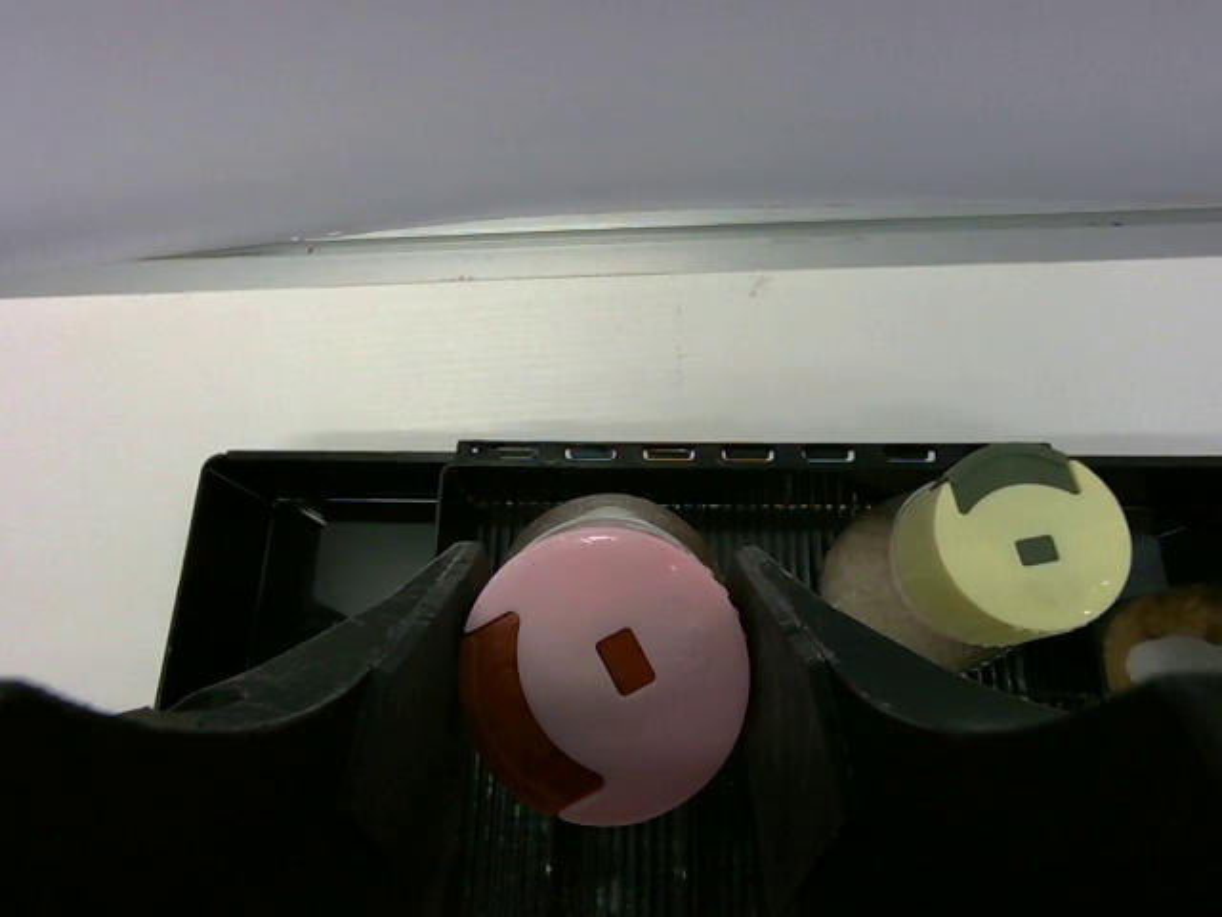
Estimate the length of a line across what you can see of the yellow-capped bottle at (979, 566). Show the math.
Physical size ≈ 4.3 cm
Opposite edges: (937, 482), (1017, 642)
Apparent size = √((1017 − 937)² + (642 − 482)²) = 179 px
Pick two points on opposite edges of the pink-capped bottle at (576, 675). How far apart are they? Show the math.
Physical size ≈ 4.6 cm
Opposite edges: (468, 726), (732, 604)
Apparent size = √((732 − 468)² + (726 − 604)²) = 291 px
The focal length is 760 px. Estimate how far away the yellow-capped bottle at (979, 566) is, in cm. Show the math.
Depth = focal length × physical size / apparent size = 760 × 4.3 / 179 = 18.3 cm
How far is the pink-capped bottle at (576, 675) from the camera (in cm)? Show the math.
Depth = focal length × physical size / apparent size = 760 × 4.6 / 291 = 12.0 cm
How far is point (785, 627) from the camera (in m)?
0.100
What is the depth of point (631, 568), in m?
0.120
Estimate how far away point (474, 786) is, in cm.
26.2
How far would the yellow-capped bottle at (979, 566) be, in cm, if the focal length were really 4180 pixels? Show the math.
Depth = focal length × physical size / apparent size = 4180 × 4.3 / 179 = 100.4 cm
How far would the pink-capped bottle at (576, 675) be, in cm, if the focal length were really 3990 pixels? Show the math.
Depth = focal length × physical size / apparent size = 3990 × 4.6 / 291 = 63.1 cm
